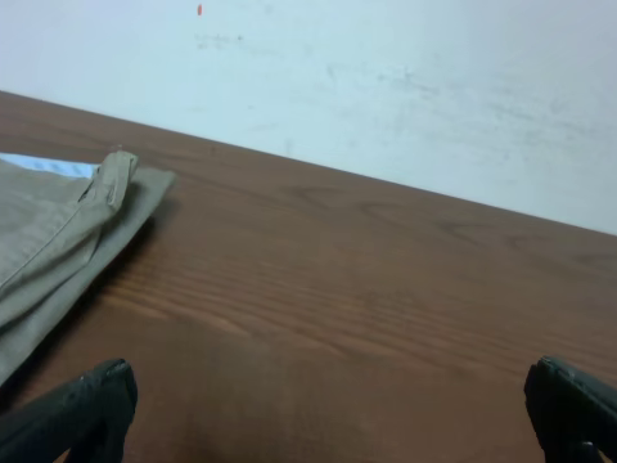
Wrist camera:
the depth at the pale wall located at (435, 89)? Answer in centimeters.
55.6
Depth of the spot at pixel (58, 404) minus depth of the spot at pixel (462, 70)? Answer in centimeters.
-46.8
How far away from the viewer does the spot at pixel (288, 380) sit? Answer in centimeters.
29.6
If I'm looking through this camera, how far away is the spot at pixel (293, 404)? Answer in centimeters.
28.0
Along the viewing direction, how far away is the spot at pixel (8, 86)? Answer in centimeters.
61.6
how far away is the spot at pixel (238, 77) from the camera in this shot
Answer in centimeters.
57.6
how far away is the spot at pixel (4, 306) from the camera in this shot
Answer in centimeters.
24.1
